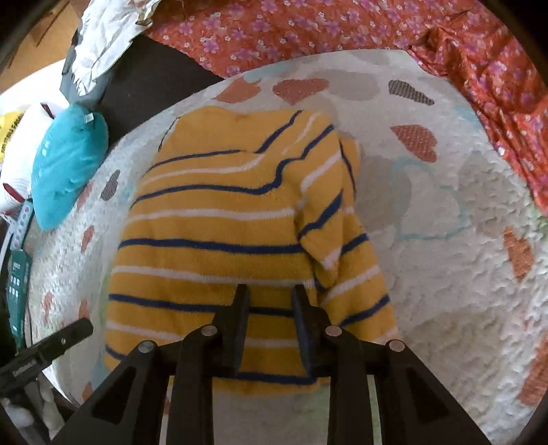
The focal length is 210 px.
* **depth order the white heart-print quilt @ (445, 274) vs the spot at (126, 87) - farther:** the spot at (126, 87)
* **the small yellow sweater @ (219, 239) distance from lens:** 12.2 cm
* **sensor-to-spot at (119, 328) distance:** 10.5 cm
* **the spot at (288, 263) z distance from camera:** 11.4 cm
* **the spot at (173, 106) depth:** 38.7 cm
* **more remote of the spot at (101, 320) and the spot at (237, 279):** the spot at (101, 320)
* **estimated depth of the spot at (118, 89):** 32.7 cm
